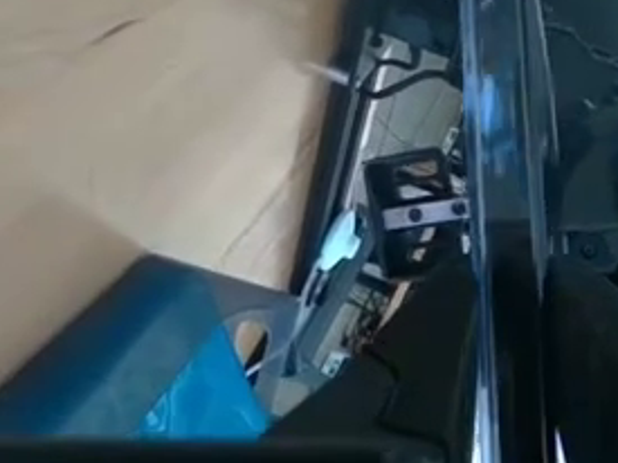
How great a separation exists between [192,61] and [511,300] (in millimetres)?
282

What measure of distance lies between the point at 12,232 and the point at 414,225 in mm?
156

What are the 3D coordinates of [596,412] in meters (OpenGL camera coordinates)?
(0.029, -0.018, -0.072)

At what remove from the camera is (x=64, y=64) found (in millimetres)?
259

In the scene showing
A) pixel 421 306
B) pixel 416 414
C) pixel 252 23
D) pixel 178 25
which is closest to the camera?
pixel 416 414

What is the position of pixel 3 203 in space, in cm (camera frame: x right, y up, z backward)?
(-10.1, 1.0, -26.4)

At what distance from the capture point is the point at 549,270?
0.301 ft

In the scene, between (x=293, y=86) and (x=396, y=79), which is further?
(x=396, y=79)

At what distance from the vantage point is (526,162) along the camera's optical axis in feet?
0.304

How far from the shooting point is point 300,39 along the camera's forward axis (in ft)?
1.545

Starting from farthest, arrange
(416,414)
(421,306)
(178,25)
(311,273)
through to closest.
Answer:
(311,273), (178,25), (421,306), (416,414)

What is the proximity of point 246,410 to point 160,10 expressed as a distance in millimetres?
209

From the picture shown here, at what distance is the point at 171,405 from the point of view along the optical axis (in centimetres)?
35.4

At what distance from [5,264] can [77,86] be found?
6.9cm

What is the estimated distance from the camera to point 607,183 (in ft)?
0.813

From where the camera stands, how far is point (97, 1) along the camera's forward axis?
25.9 cm

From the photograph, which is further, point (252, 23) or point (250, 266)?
point (250, 266)

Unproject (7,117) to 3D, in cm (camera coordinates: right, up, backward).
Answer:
(-9.4, 3.7, -24.6)

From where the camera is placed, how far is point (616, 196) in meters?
0.252

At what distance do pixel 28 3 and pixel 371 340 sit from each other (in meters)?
0.195

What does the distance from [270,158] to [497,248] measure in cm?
44.1

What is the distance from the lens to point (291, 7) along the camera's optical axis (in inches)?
17.06

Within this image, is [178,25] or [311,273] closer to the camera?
[178,25]
